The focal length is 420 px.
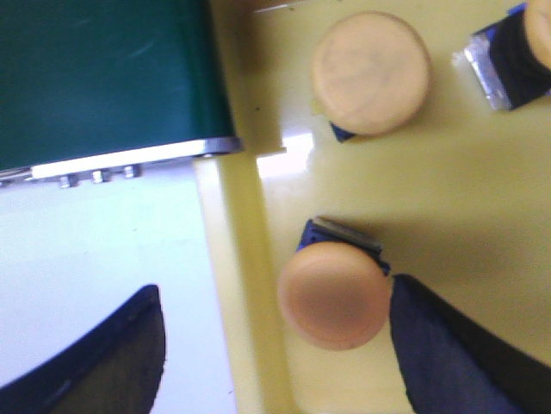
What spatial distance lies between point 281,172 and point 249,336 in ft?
0.271

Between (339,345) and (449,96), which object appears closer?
(339,345)

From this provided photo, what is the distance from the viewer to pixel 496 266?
0.681 ft

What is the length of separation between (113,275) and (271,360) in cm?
10.2

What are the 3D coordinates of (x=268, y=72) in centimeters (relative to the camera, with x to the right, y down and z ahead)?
(-0.2, -6.4, 21.7)

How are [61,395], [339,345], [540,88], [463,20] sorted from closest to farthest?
[61,395], [339,345], [540,88], [463,20]

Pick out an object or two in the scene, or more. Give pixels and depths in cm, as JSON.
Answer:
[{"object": "yellow tray", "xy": [448, 208], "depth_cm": 20.9}]

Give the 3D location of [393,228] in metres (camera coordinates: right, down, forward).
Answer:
(0.061, 0.016, 0.214)

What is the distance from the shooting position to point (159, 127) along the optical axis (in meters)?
0.155

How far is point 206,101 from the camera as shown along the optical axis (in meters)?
0.154

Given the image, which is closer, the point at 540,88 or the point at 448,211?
the point at 540,88

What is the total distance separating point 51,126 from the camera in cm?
16.2

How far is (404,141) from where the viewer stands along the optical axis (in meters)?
0.209

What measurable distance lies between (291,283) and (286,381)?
4.22 inches

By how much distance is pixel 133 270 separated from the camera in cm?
24.1

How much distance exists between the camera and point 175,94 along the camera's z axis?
0.502 ft

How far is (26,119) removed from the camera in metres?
0.163

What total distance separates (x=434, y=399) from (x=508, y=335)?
0.147 m
